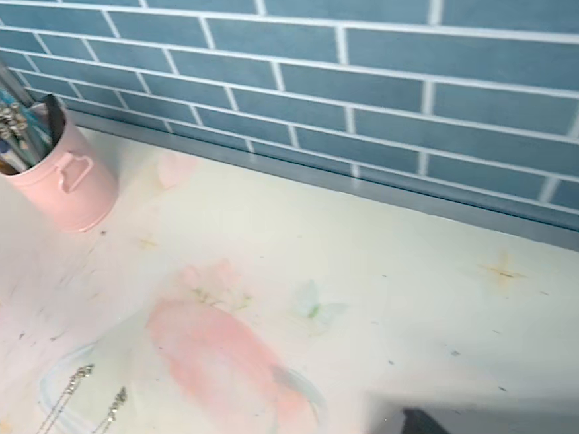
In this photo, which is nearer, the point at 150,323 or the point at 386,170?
the point at 150,323

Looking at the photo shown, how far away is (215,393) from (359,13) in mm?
310

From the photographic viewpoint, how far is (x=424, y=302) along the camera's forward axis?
1.361ft

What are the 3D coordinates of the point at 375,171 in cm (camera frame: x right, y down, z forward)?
(8.1, -4.5, 48.0)

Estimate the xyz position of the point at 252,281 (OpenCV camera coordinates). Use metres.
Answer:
(-0.039, 0.057, 0.442)

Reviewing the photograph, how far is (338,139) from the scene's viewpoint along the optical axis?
0.460 meters

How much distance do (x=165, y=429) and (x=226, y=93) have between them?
1.004ft

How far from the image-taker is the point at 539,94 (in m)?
0.339

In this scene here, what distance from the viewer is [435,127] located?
40.0 cm

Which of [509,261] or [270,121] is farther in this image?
[270,121]

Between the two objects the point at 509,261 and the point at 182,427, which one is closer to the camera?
the point at 182,427

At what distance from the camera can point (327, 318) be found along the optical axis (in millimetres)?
418

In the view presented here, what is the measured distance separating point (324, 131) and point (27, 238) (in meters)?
0.377

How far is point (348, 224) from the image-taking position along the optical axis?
1.503ft

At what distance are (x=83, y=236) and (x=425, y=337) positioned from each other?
0.365 meters

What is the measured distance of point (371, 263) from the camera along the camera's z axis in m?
0.437

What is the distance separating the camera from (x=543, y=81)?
1.081 ft

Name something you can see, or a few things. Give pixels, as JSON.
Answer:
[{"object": "chains", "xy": [81, 373]}]
